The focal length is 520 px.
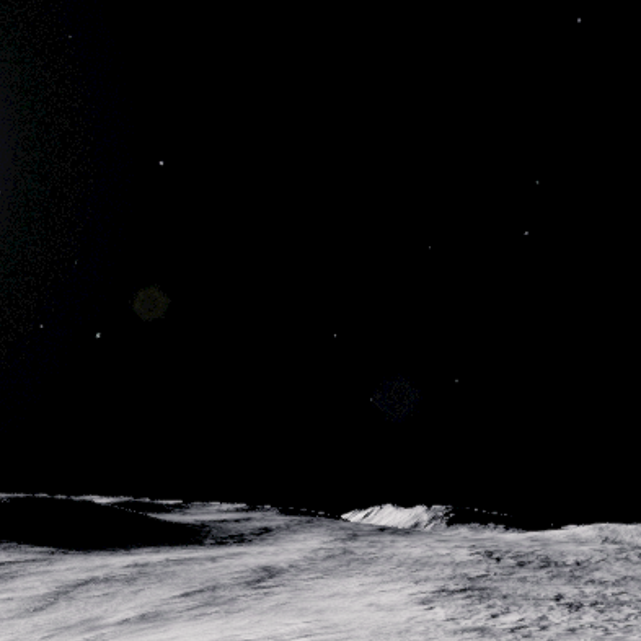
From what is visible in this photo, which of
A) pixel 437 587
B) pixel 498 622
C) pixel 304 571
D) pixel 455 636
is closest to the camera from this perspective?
pixel 455 636

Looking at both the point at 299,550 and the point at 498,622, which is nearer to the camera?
the point at 498,622

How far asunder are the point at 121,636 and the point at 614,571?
164 ft

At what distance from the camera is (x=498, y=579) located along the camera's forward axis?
48.0 m

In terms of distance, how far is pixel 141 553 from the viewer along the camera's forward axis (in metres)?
74.9

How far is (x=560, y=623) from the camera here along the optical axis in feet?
82.9

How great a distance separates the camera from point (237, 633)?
25871 mm

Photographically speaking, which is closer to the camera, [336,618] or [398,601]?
[336,618]

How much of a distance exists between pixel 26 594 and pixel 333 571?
29.4 meters

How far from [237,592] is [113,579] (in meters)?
16.9

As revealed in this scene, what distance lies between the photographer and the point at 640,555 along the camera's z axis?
227ft

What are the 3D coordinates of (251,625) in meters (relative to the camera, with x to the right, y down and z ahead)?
(-4.02, 17.28, 28.09)

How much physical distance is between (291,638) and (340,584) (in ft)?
75.4

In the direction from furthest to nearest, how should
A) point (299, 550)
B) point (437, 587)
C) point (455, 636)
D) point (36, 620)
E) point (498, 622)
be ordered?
1. point (299, 550)
2. point (437, 587)
3. point (36, 620)
4. point (498, 622)
5. point (455, 636)

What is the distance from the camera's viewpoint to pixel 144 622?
3110 centimetres

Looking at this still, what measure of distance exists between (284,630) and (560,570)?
4081 centimetres

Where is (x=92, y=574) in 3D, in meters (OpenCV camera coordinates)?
(-24.93, 27.85, 52.25)

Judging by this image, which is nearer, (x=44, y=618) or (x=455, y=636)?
(x=455, y=636)

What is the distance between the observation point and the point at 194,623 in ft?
97.0

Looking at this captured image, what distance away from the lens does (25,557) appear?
66618 mm

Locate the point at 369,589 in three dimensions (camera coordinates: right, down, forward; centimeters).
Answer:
(359, 2198, 4177)

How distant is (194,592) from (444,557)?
35721 millimetres

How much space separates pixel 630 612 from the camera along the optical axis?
30.9 m
